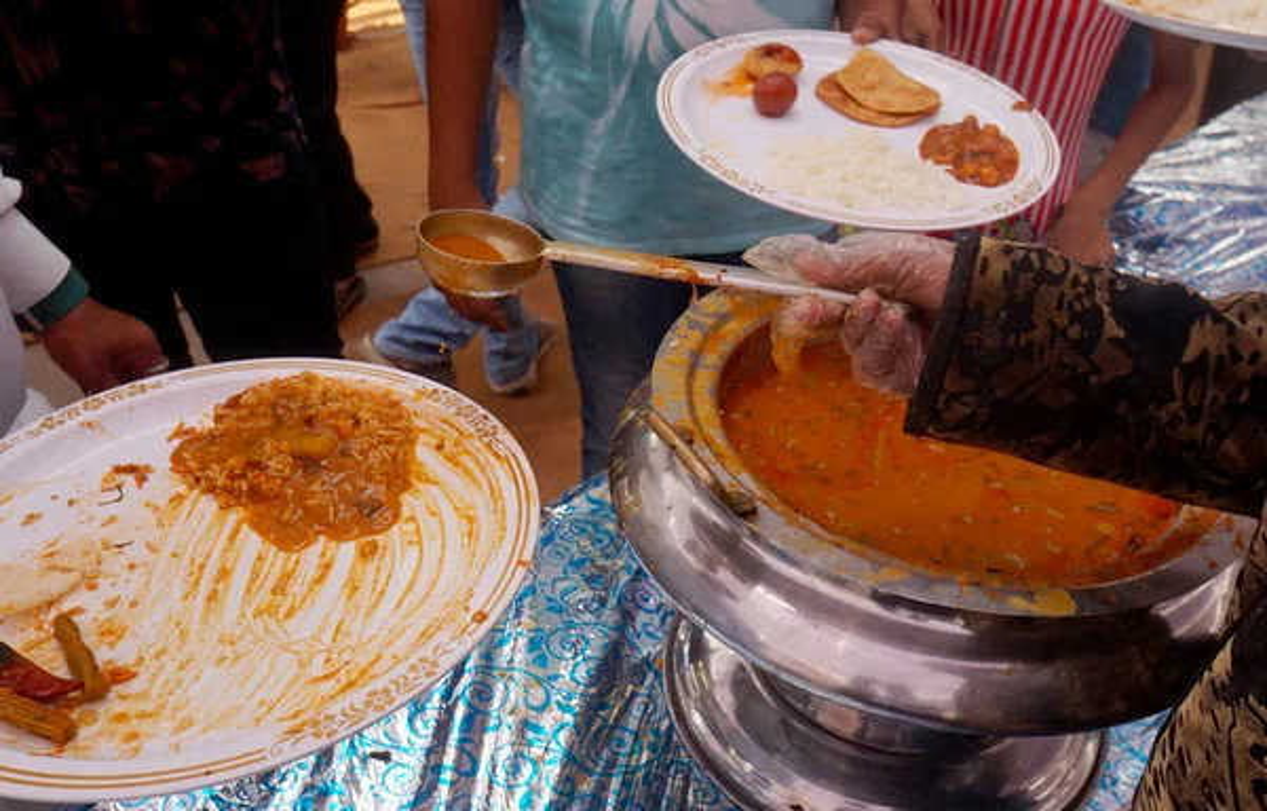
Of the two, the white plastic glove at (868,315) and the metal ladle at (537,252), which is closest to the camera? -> the white plastic glove
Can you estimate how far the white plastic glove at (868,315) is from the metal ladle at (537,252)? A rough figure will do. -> ~23 cm
